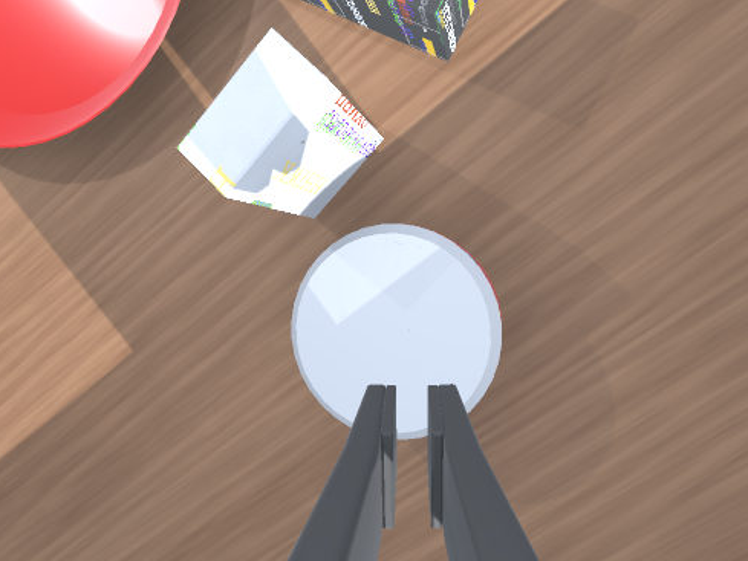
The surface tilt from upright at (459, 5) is 0°.
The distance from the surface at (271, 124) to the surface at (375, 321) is 0.080 m.
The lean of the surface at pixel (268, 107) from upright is 90°.
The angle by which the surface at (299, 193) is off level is 90°.
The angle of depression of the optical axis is 74°.
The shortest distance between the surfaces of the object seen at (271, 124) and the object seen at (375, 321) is 0.024 m.
